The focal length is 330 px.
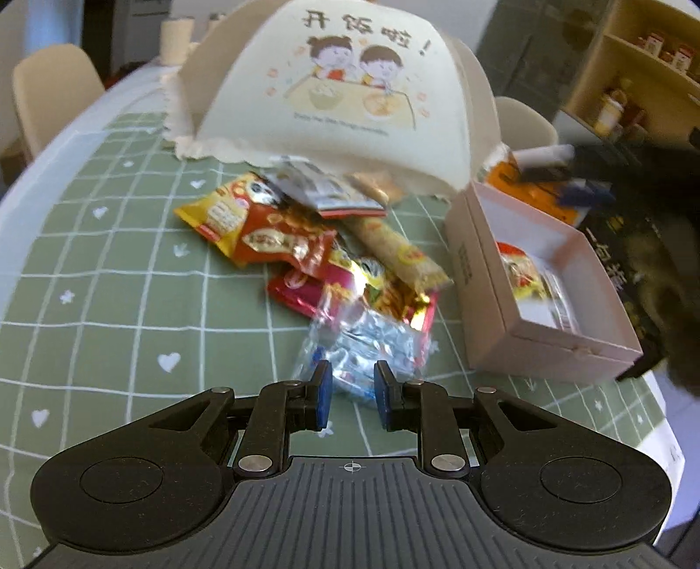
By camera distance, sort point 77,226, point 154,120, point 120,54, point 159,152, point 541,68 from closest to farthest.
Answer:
point 77,226 < point 159,152 < point 154,120 < point 541,68 < point 120,54

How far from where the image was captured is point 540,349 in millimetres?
223

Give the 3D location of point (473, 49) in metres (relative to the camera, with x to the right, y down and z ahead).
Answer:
(0.769, -1.501, 1.540)

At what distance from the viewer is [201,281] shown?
0.766 ft

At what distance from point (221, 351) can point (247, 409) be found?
0.425 feet

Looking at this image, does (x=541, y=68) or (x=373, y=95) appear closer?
(x=373, y=95)

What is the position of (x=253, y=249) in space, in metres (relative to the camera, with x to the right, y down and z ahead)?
(-0.073, -0.030, 0.240)

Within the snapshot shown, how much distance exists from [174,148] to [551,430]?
0.442m

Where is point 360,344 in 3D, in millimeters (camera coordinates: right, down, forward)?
(7, 37, 218)

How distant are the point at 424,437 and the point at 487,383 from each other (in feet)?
0.667

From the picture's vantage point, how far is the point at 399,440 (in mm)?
197

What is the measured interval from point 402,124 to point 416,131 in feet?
0.063

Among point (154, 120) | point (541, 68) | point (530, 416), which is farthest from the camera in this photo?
point (541, 68)

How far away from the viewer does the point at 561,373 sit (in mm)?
252

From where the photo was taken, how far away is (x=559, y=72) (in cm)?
106.6

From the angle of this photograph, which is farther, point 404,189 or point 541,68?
point 541,68

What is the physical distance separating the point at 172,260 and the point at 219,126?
0.694 feet

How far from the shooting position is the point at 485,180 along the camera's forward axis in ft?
1.533

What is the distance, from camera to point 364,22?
13.17 inches

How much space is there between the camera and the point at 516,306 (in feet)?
0.717

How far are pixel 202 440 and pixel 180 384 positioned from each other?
0.138m

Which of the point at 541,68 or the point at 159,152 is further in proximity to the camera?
the point at 541,68

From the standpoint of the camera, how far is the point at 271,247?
242 millimetres
